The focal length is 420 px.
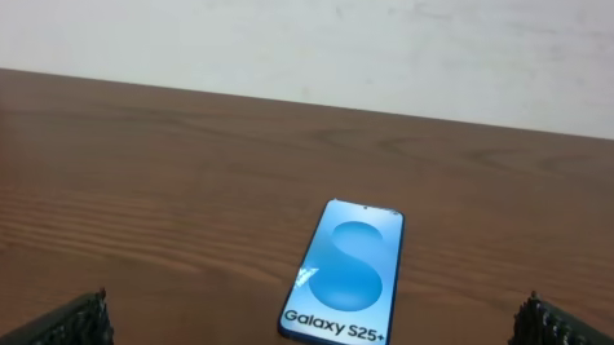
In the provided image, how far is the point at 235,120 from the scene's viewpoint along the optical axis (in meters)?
0.552

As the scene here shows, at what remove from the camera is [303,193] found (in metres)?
0.425

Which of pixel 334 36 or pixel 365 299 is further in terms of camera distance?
pixel 334 36

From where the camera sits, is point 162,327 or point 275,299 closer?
point 162,327

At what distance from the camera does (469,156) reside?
0.515 metres

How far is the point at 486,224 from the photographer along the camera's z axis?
40.2 cm

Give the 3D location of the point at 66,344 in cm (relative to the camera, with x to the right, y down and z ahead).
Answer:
(-4.5, 3.3, 8.0)

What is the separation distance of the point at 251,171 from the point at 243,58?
211 mm

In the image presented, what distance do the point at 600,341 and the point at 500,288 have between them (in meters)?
0.287

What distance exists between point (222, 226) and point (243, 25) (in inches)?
12.32

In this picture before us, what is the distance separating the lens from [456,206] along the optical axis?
0.424 meters

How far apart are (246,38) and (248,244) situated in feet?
1.081

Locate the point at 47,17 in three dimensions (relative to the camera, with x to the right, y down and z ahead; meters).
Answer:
(-0.363, -0.217, 0.593)

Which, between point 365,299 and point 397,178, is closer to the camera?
point 365,299

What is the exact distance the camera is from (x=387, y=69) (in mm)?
573

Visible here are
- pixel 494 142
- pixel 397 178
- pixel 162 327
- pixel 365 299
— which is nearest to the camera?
pixel 162 327

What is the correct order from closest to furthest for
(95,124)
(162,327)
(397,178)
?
1. (162,327)
2. (397,178)
3. (95,124)

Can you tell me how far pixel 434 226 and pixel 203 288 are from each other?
21.6 cm

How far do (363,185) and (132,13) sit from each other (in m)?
0.399

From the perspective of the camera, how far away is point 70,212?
0.373 metres

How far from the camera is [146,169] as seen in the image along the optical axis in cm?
44.0

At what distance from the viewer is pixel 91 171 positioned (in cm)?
43.0

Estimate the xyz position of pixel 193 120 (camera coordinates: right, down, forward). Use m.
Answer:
(-0.145, -0.066, 0.543)
